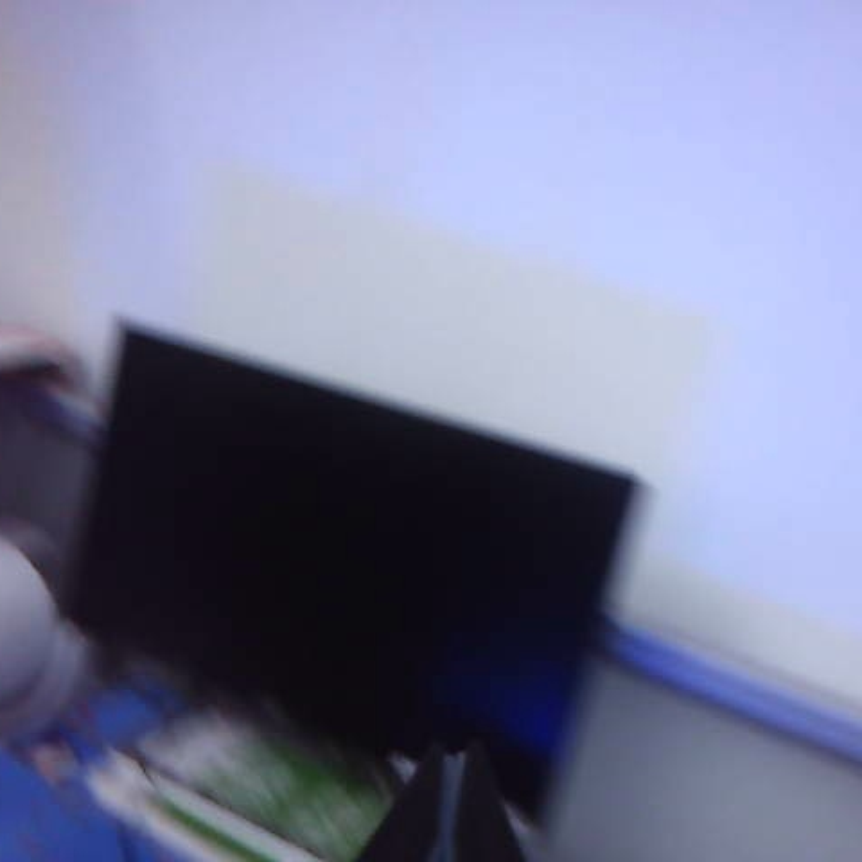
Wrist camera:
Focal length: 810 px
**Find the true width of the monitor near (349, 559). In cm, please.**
30.2 centimeters

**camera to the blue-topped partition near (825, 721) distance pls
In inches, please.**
26.3 inches

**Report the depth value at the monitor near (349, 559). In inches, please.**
27.7 inches

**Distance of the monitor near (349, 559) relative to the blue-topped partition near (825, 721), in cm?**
41.7 centimeters

